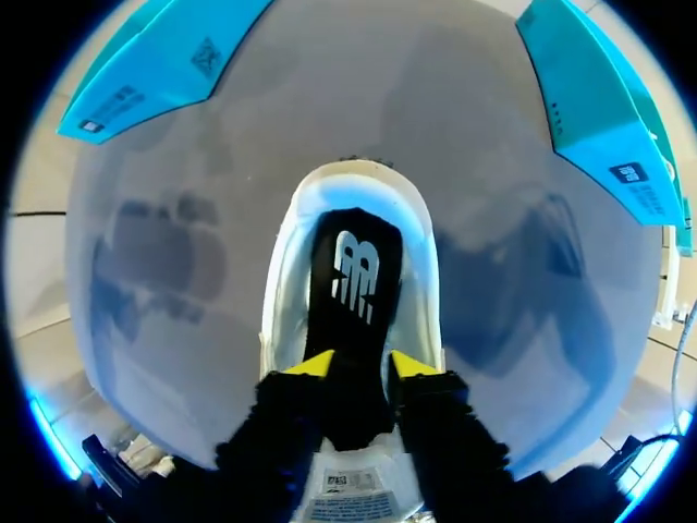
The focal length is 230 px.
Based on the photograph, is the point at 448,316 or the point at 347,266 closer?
the point at 347,266

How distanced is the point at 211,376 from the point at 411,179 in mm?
293

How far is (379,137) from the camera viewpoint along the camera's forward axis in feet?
0.576

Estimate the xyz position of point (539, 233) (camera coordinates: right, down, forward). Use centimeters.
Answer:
(18.5, -3.6, 18.7)

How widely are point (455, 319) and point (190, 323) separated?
27.3cm

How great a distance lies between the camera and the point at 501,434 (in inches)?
8.54

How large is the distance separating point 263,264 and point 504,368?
27.2 centimetres

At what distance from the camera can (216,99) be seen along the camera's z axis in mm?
164

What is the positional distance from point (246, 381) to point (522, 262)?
0.310m

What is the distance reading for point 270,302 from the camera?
0.108 metres

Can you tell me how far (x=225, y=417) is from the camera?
0.207 metres

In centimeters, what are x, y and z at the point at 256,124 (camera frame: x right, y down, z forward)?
(-10.2, -13.7, 17.1)

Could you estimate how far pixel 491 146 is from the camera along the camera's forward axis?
0.177 metres

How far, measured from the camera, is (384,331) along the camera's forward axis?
5.71 inches

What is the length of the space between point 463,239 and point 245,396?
276 millimetres

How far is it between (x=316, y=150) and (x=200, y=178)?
12.4cm

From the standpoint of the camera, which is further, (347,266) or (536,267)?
(536,267)

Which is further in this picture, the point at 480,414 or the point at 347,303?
the point at 480,414

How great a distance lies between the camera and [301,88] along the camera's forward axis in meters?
0.167

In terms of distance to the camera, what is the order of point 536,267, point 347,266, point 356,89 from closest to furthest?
point 347,266 → point 356,89 → point 536,267

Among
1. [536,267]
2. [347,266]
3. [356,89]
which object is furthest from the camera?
[536,267]

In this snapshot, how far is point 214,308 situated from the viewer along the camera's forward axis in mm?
190

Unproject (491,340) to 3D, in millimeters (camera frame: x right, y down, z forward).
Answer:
(130, 73, 198)
